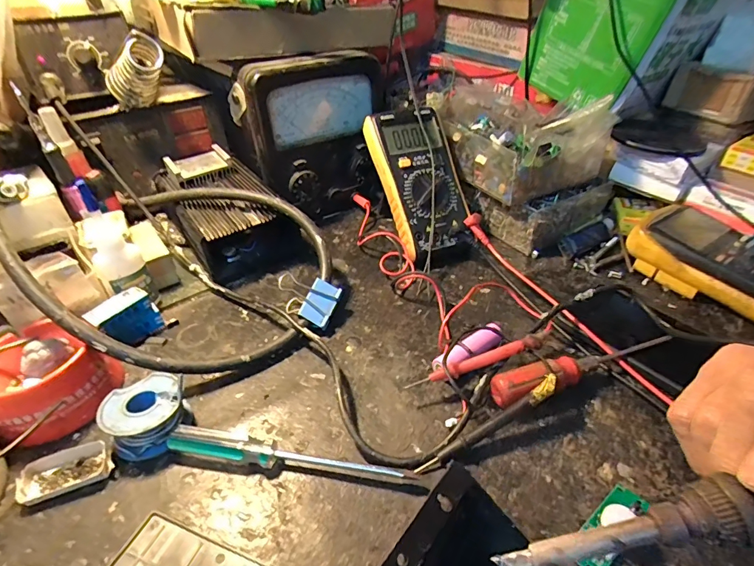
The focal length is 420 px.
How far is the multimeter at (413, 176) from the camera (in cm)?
45.8
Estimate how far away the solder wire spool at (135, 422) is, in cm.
29.4
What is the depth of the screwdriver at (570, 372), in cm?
31.7
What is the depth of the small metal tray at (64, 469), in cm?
27.3
